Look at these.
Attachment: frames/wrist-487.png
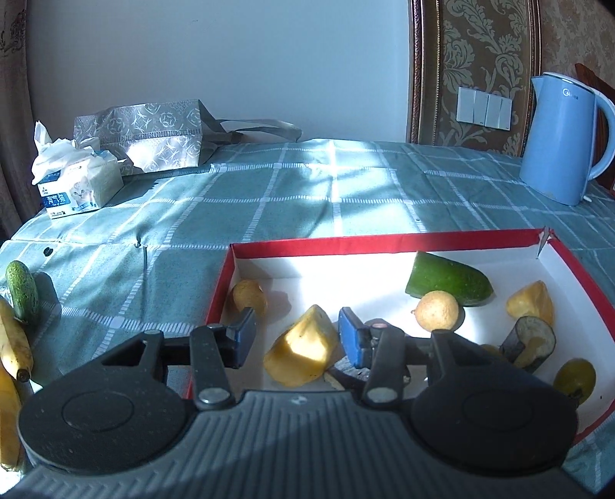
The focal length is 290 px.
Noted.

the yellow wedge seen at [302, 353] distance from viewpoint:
13.7 centimeters
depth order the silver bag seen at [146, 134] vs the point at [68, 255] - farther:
The silver bag seen at [146, 134]
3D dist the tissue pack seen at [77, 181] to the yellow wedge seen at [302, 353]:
41.5 centimeters
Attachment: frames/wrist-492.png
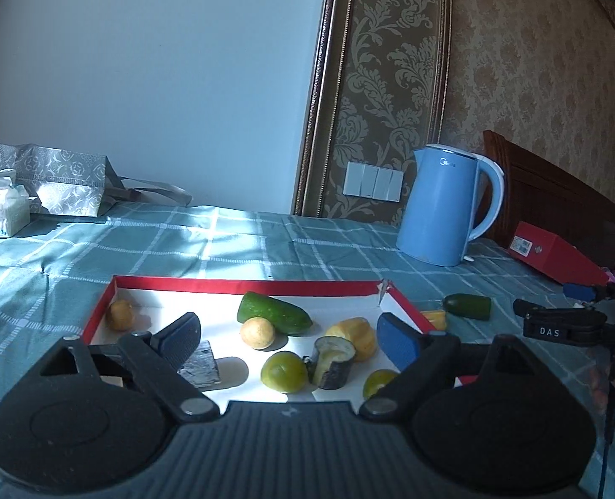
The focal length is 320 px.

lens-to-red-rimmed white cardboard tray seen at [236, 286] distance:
32.8 centimeters
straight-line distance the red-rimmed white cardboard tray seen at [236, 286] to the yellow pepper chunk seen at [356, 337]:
13.6 centimeters
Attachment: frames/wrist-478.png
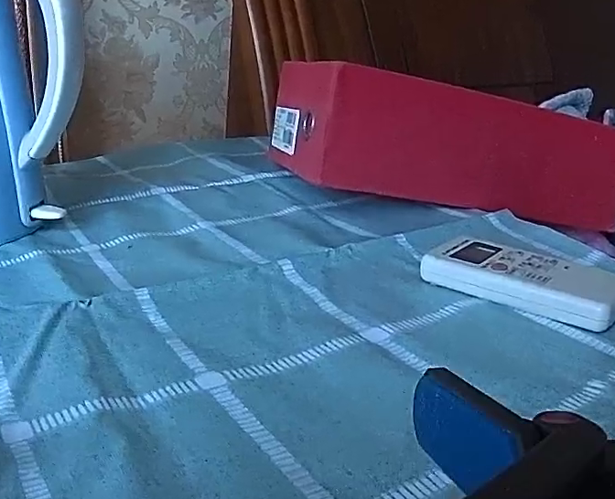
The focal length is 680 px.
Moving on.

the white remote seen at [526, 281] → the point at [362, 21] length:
64.4 centimeters
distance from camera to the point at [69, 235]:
48.9 centimeters
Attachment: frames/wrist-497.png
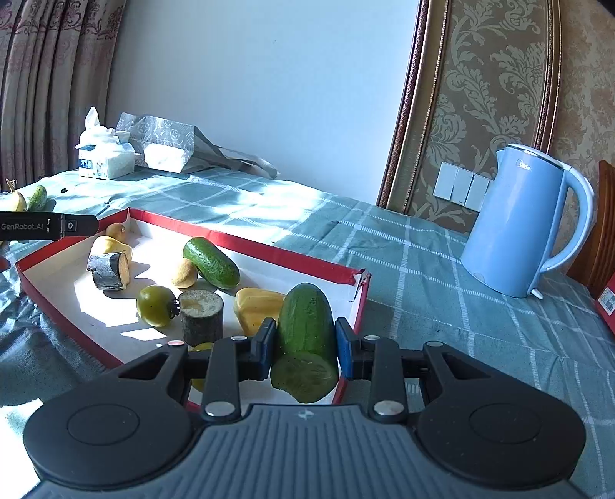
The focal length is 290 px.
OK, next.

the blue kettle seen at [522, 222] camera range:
34.7 centimeters
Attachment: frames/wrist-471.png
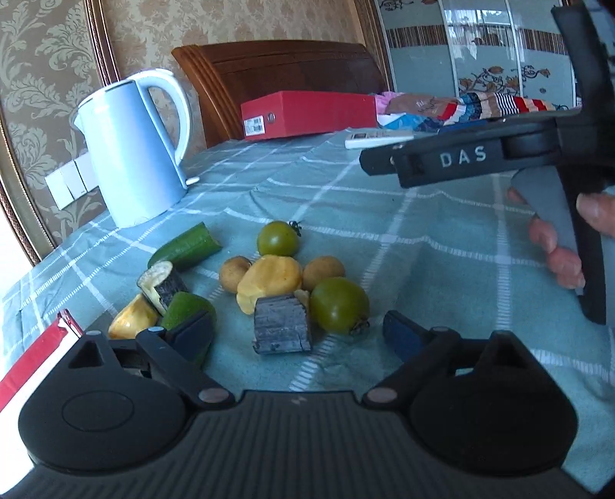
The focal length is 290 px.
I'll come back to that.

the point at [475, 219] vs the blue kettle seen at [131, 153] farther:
The blue kettle seen at [131, 153]
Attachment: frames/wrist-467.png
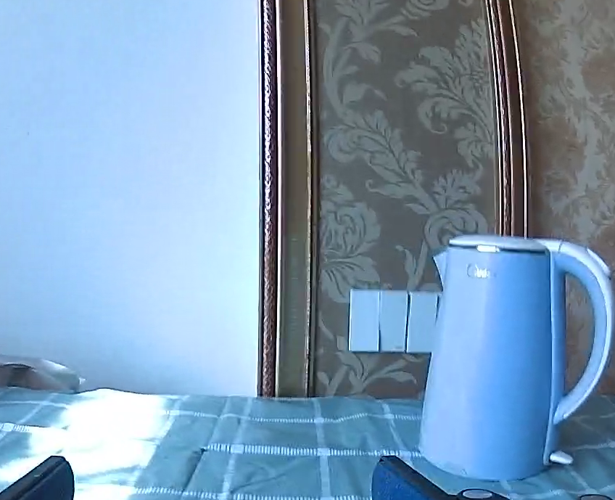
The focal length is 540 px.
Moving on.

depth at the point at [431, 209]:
80.4 centimeters
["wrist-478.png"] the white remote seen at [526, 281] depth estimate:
37.1 centimeters
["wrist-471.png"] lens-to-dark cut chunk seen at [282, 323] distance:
15.0 centimeters
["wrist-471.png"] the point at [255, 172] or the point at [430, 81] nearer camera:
The point at [255, 172]
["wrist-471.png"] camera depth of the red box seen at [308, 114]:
55.5 centimeters
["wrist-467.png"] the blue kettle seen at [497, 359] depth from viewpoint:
49.6 centimeters
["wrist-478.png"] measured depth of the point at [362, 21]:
92.0 centimeters
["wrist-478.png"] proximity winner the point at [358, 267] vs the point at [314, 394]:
The point at [314, 394]
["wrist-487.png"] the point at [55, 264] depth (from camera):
25.6 centimeters
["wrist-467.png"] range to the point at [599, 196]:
87.3 centimeters
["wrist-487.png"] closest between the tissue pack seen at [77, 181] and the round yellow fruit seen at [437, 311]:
The round yellow fruit
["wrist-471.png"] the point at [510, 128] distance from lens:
8.8 centimeters
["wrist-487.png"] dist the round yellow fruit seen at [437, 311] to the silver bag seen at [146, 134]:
50.7 centimeters
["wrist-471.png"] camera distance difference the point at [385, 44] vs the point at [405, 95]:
111.0 centimeters
